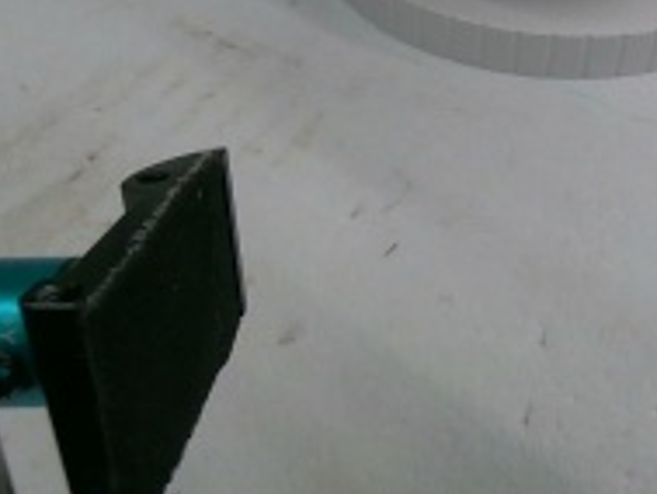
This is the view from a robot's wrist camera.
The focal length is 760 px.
As far as I can tell, the spot at pixel (185,300) is ten centimetres from the camera.
Checking the spot at pixel (627,471) against the spot at pixel (99,231), the one with less depth is the spot at pixel (627,471).
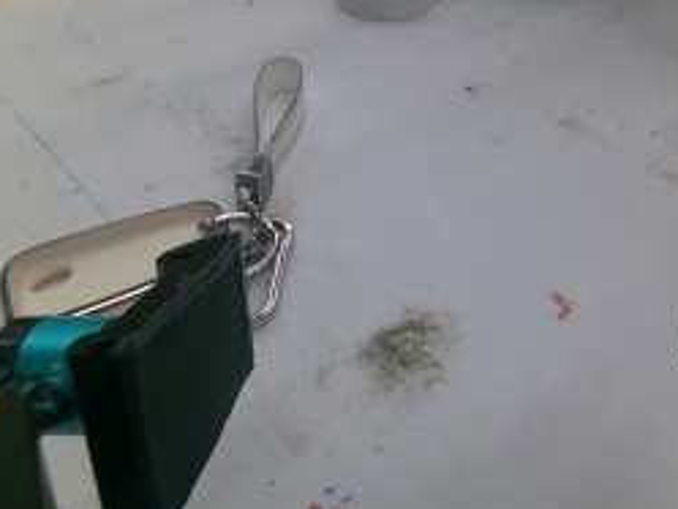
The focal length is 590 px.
As far as I can tell, the spot at pixel (23,311) is eighteen centimetres from the camera.
Checking the spot at pixel (366,85) against the spot at pixel (200,450), the one with less depth is the spot at pixel (200,450).
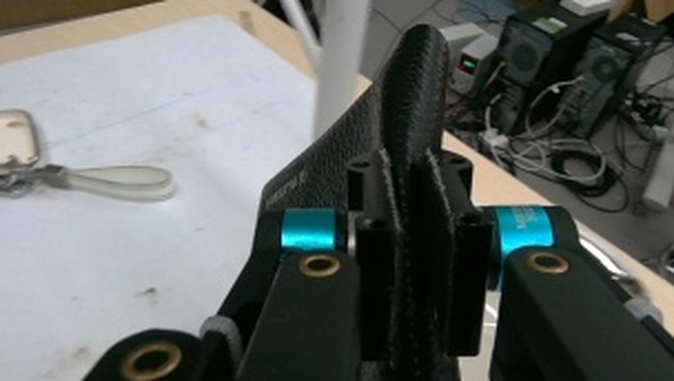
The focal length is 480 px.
As far as I can tell, the spot at pixel (227,173) is thirty-nine centimetres from the camera.
Checking the spot at pixel (473,58) against the spot at pixel (621,56), the one with less depth is the spot at pixel (621,56).
